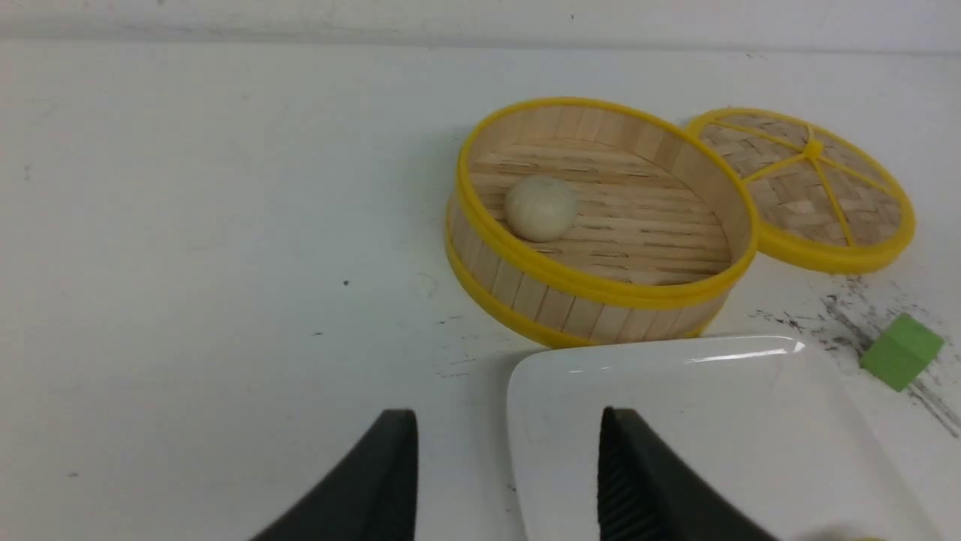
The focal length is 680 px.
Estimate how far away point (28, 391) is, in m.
0.371
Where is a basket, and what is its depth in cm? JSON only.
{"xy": [649, 162], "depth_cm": 58.6}
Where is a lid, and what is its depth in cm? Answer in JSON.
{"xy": [832, 204], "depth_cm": 59.3}
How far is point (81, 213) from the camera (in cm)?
46.7
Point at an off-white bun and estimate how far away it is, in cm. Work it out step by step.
Pixel: (542, 200)
Endpoints: (504, 208), (576, 208)
Span in the image = 576 − 504 = 72 px
True span ≈ 5.1 cm
Distance = focal length × true span / span in the image = 680 × 5.1 / 72 = 48.2 cm
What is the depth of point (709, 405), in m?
0.443
